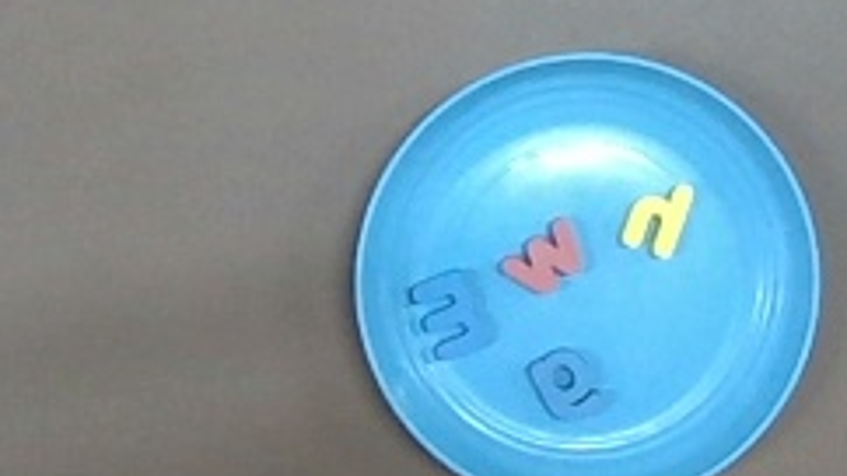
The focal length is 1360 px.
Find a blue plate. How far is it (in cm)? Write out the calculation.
Pixel: (593, 250)
Edge pixels: (355, 283), (820, 283)
Size in the image = 820 - 355 = 465 px
Real size ≈ 19.8 cm
Depth = focal length × real size / size in the image = 1360 × 19.8 / 465 = 57.9 cm
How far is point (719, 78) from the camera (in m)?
0.592
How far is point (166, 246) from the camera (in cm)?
60.1
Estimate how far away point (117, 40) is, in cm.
59.5
